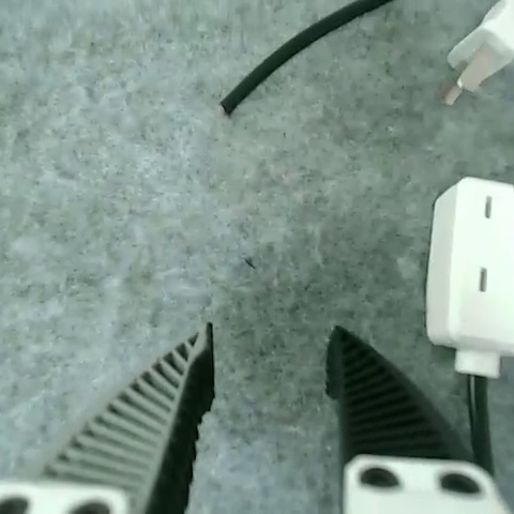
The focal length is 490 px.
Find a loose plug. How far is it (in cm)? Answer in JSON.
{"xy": [484, 48], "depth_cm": 13.2}
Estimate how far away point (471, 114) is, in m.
0.145
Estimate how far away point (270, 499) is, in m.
0.132
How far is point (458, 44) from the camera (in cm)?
14.0
